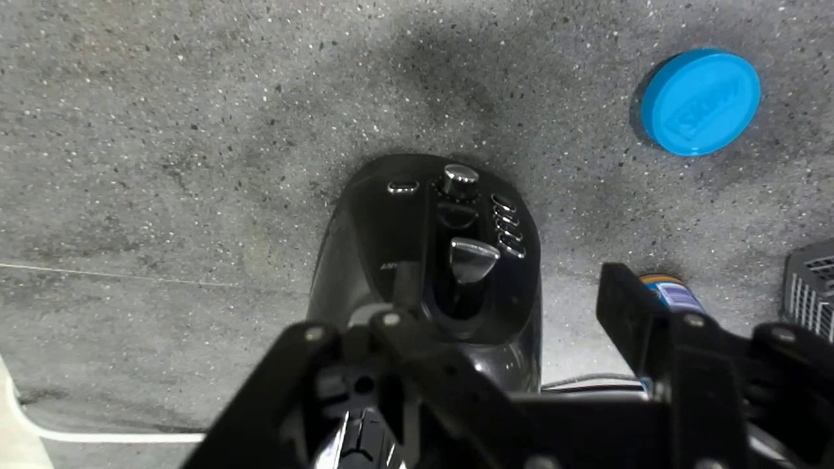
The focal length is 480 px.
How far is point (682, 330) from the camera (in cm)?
11.7
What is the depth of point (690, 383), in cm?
9.1
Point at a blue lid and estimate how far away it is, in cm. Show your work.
Pixel: (700, 100)
Opposite edges: (700, 49), (700, 155)
Span in pixels = 155 - 49 = 106 px
True span ≈ 7.4 cm
Depth = focal length · true span / span in pixels = 480 · 7.4 / 106 = 33.5 cm
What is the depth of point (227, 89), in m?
0.334
